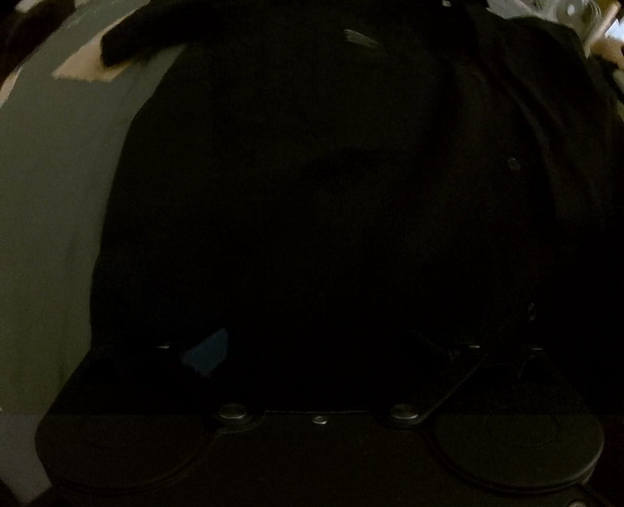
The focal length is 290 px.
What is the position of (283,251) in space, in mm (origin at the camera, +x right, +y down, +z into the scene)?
(-16, -2, 141)

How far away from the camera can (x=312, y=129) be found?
169mm

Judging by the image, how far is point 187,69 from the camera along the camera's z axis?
182 millimetres

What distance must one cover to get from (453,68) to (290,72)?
156mm

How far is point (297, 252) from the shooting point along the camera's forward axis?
142 mm

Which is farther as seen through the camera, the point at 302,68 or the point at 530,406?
the point at 302,68

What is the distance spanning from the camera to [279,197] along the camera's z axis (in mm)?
148

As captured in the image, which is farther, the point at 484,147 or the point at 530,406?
the point at 484,147

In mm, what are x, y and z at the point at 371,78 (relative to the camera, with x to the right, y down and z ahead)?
(42, -135, 190)

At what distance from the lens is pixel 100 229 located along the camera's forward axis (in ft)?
0.473

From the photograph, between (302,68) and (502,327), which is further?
(302,68)

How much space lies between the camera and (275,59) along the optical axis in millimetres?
187

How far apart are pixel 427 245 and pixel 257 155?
10.7 cm

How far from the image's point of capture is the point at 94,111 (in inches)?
7.11

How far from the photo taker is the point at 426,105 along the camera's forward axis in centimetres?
18.7

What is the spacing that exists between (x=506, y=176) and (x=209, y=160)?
0.661ft

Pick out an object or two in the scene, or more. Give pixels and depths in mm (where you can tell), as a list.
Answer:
- big black garment [312, 175]: 158 mm
- pale sheet [46, 194]

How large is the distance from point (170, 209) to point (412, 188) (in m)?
0.138
